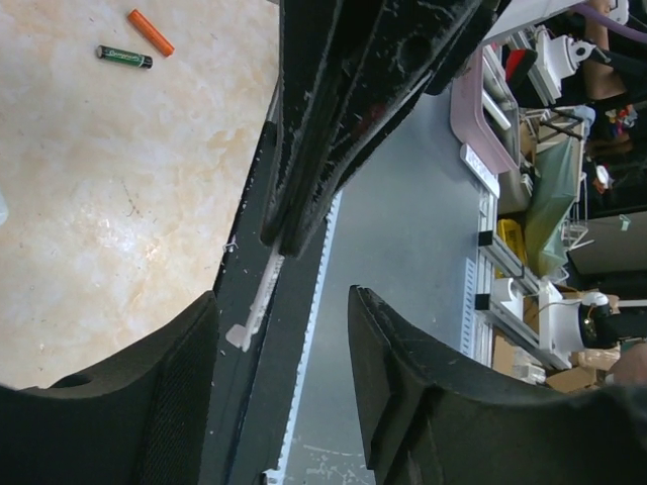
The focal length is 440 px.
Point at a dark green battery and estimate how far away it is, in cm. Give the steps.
Position in the image: (119, 56)
Opposite edges: (96, 50), (152, 63)
Size in pixels = sqrt((152 - 96)^2 + (63 - 50)^2) = 57 px
Actual size: about 4.4 cm
Distance = focal length * actual size / size in pixels = 440 * 4.4 / 57 = 34.0 cm
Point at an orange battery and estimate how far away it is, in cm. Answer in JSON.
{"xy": [141, 22], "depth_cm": 36.2}
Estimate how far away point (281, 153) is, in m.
0.135
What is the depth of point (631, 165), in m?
4.385
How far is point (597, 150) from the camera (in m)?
4.249
